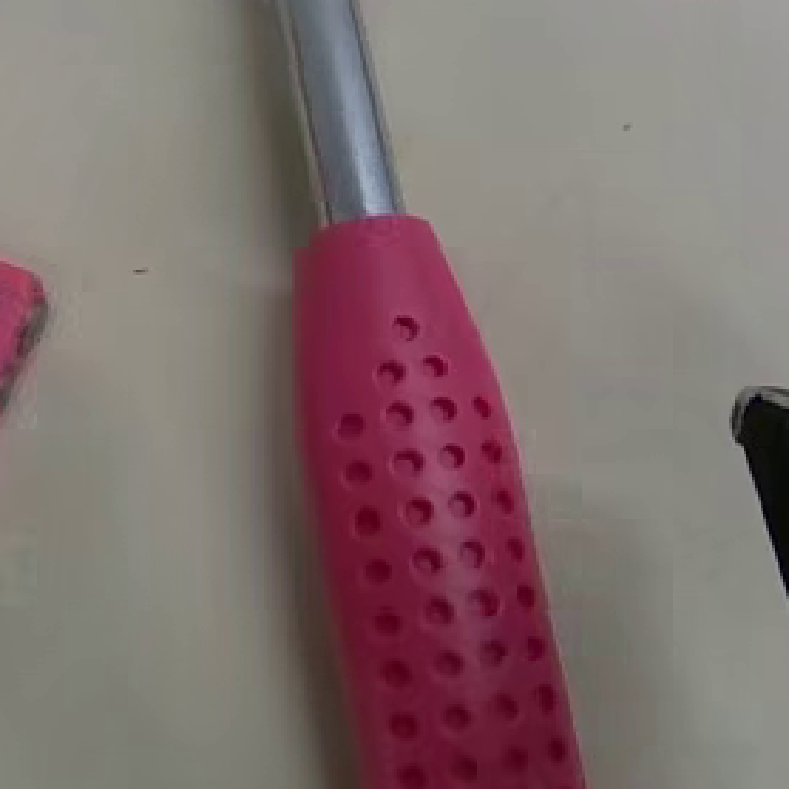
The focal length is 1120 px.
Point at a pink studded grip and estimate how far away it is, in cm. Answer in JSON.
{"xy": [458, 696], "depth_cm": 10.7}
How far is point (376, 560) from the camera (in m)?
0.111
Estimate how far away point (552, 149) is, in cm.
13.9
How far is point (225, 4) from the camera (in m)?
0.144
